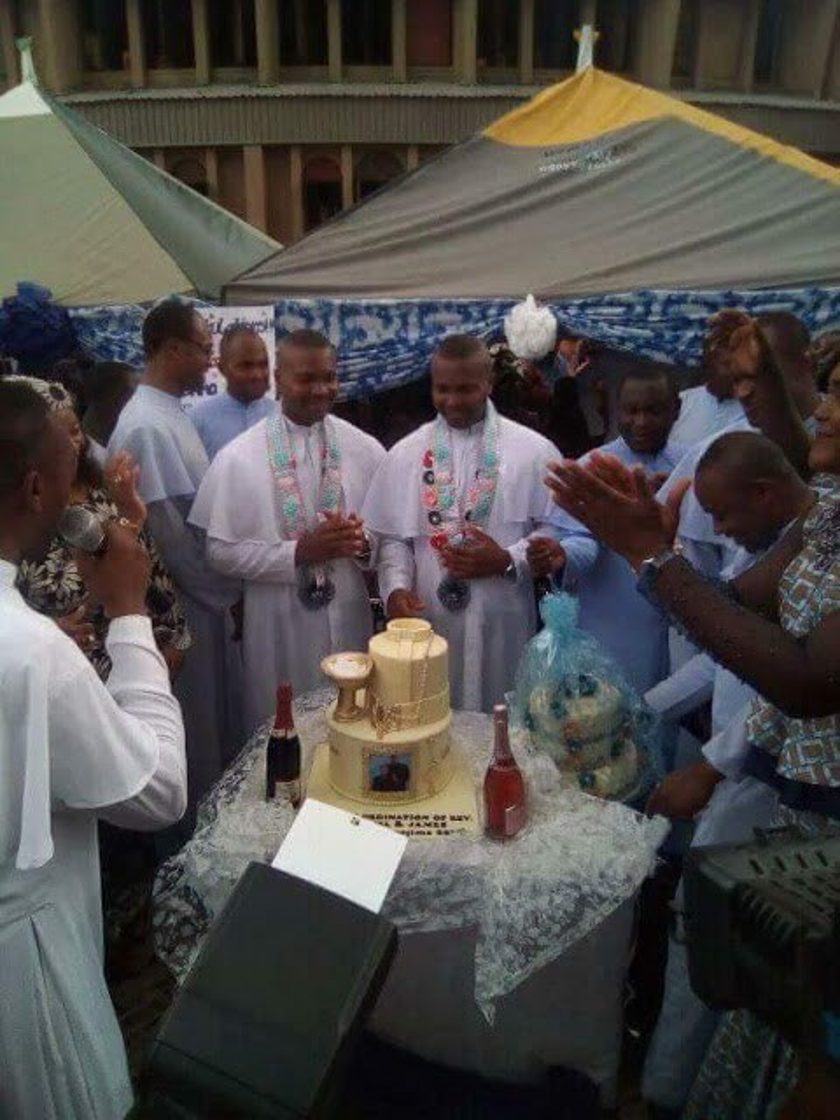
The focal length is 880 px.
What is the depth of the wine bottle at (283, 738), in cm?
248.0
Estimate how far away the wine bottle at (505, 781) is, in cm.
234.6
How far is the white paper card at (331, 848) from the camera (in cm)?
158.5
